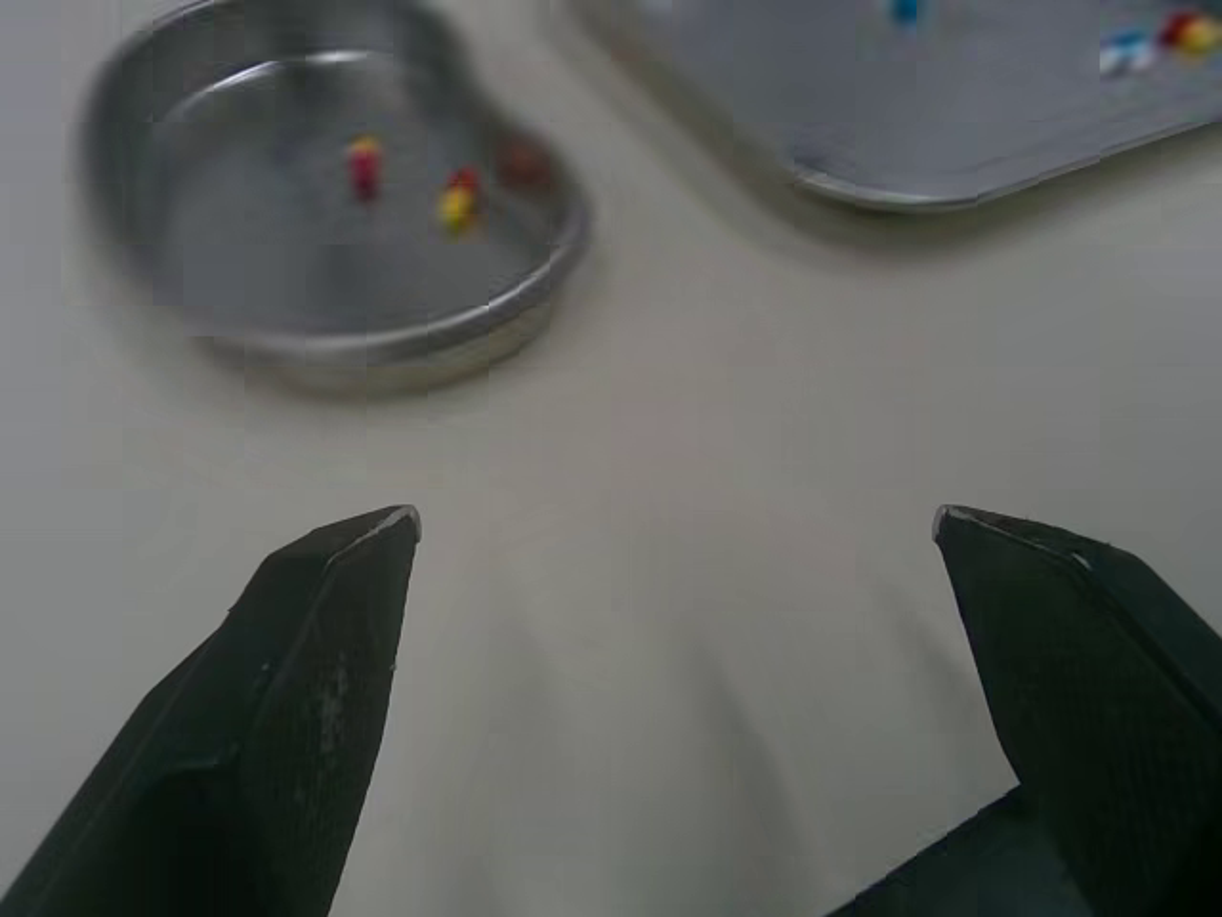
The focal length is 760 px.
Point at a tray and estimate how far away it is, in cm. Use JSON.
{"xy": [226, 115], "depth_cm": 23.2}
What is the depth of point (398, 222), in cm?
20.7
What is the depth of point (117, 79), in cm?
21.2
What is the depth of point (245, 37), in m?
0.24
